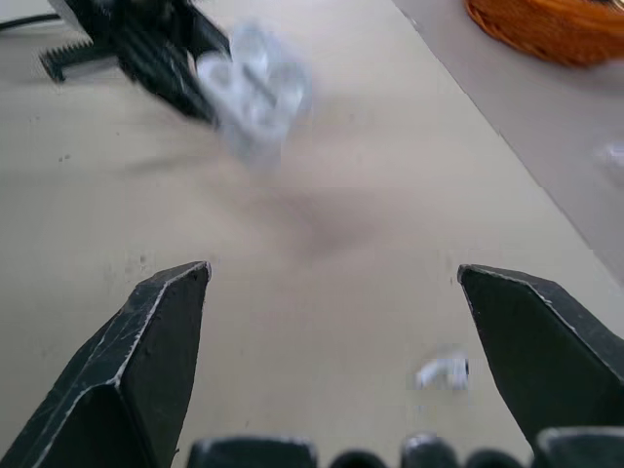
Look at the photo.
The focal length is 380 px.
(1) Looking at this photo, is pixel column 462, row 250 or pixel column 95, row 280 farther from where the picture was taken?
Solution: Pixel column 462, row 250
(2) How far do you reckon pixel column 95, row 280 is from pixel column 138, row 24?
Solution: 5.1 inches
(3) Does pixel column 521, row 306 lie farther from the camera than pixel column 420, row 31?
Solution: No
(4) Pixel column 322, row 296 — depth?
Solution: 8.1 inches
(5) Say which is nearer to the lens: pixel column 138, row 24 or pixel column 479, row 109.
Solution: Pixel column 138, row 24
